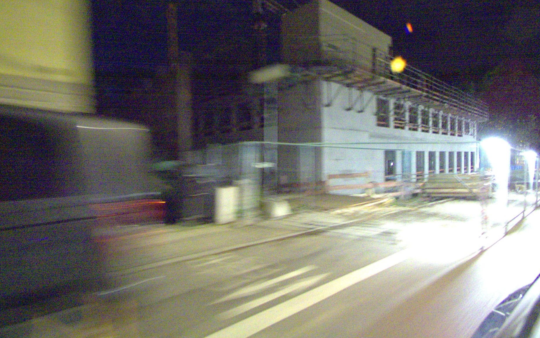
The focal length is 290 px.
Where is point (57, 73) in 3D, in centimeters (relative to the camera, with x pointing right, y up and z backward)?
(-357, 154, -485)

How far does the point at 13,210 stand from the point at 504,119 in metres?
66.6

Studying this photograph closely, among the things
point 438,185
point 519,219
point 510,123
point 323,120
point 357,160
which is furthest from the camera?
point 510,123

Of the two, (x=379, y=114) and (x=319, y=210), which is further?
(x=379, y=114)

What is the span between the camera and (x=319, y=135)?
18830mm

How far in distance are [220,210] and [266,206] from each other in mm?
1502

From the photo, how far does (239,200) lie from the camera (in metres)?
7.48

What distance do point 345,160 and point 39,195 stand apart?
19.7m

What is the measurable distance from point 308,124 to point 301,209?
10797 mm

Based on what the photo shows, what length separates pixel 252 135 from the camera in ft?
78.4

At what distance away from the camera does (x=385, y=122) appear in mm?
25253

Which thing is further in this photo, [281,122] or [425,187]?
[281,122]

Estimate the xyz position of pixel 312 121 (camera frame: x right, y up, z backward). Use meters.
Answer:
(2.80, 3.01, -19.21)

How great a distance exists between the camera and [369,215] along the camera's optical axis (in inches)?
334

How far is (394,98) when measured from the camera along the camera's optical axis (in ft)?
82.7

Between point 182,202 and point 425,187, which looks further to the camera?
point 425,187

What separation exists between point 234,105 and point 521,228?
21.7 m

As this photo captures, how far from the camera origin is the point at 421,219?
27.0 feet

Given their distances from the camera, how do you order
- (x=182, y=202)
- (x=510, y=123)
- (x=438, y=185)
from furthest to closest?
(x=510, y=123), (x=438, y=185), (x=182, y=202)

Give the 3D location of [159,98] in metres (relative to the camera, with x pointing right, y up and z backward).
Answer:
(-4.70, 2.86, -12.21)

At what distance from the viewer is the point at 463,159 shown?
39.4 meters

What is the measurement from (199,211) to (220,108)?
21.9 m

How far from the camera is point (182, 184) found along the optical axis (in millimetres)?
6762
